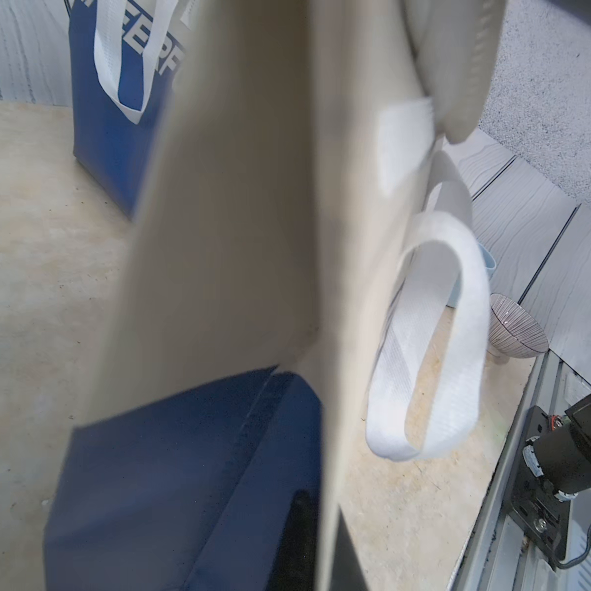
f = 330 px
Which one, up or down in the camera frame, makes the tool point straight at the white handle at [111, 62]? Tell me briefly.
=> In the picture, up.
